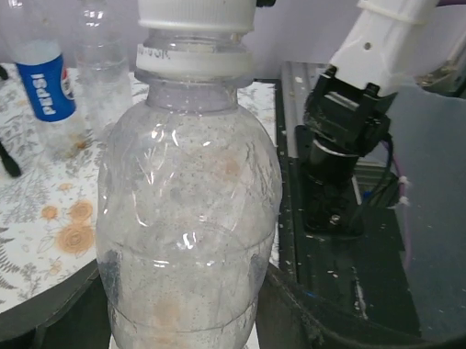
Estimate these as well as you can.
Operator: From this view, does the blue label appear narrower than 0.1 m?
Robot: Yes
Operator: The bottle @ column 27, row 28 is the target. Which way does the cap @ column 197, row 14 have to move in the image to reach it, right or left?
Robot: Left
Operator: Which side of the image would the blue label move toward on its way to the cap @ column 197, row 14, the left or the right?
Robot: Right
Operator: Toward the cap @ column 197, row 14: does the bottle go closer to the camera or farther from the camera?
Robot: Closer
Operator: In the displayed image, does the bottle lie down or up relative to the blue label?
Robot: Up
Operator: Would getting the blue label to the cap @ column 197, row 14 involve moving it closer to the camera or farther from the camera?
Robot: Closer
